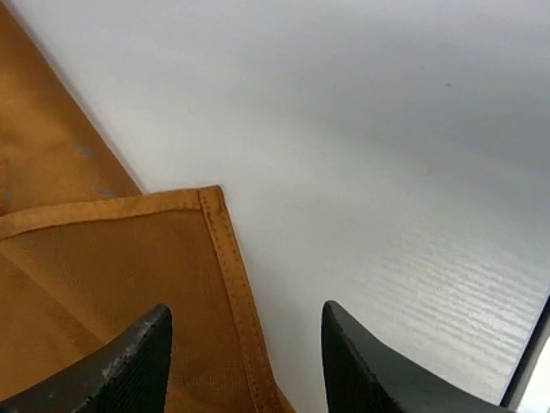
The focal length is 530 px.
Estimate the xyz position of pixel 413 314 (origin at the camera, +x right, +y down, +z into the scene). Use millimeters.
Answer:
(45, 35, 173)

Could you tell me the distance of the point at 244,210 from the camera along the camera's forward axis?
197 mm

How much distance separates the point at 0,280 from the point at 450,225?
0.176 metres

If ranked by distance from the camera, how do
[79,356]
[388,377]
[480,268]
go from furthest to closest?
[79,356], [480,268], [388,377]

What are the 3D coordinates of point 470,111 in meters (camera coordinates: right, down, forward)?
(0.067, -0.032, 0.188)

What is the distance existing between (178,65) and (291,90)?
0.051m

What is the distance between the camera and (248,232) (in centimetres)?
19.4

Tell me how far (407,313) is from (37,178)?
0.516 feet

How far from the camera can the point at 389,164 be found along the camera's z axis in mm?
190

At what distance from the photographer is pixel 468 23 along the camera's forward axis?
0.198m

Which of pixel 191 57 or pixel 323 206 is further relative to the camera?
pixel 191 57

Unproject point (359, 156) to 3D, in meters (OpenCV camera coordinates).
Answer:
(0.030, -0.018, 0.193)

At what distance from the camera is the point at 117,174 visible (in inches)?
8.32

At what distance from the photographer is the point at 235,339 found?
18.3 centimetres

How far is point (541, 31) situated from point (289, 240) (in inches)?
4.43

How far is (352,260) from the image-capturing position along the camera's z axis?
183mm

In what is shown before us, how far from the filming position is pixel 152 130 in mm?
216

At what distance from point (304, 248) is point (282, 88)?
0.063 metres

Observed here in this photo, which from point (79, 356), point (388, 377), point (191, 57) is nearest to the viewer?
point (388, 377)

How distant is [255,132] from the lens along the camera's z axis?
0.672ft

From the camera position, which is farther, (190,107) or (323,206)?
(190,107)

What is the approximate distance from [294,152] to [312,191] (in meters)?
0.017

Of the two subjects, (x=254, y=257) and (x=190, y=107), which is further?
(x=190, y=107)
